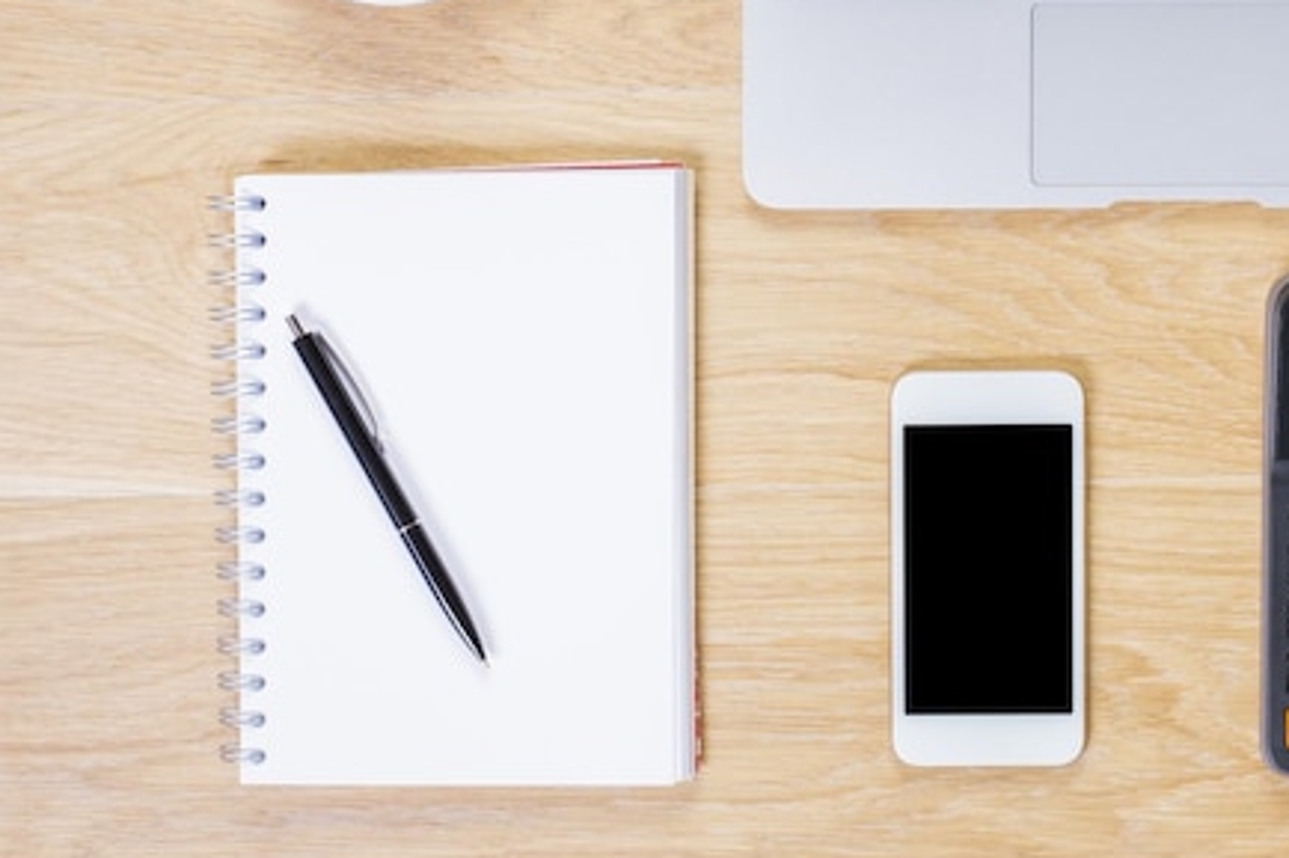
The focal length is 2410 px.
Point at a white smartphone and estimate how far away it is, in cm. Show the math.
Pixel: (987, 568)
Edge pixels: (987, 372), (990, 764)
Size in the image = √((990 − 987)² + (764 − 372)²) = 392 px
Real size ≈ 13.2 cm
Depth = focal length × real size ÷ size in the image = 2410 × 13.2 ÷ 392 = 81.2 cm
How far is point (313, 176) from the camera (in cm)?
81.0
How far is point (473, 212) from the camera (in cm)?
81.1
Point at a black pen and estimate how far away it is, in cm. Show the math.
Pixel: (381, 476)
Edge pixels: (295, 319), (482, 660)
Size in the image = √((482 − 295)² + (660 − 319)²) = 389 px
Real size ≈ 13.0 cm
Depth = focal length × real size ÷ size in the image = 2410 × 13.0 ÷ 389 = 80.5 cm
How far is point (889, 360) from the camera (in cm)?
82.1
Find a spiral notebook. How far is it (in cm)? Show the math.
Pixel: (488, 467)
Edge pixels: (452, 782), (476, 170)
Size in the image = √((476 − 452)² + (782 − 170)²) = 612 px
Real size ≈ 20.6 cm
Depth = focal length × real size ÷ size in the image = 2410 × 20.6 ÷ 612 = 81.1 cm
